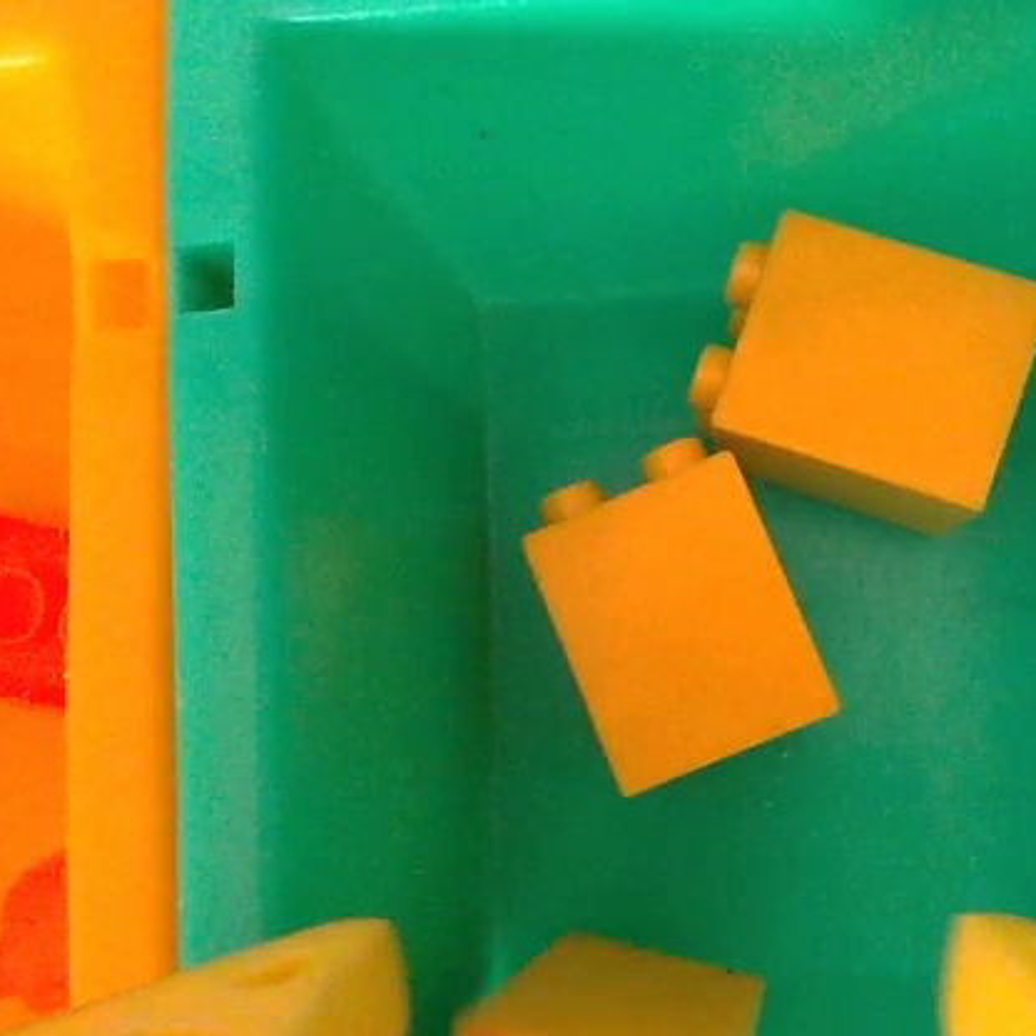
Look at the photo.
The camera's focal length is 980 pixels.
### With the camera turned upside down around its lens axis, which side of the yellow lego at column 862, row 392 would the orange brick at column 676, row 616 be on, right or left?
right

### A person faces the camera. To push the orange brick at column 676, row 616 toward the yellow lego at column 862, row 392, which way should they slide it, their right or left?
left

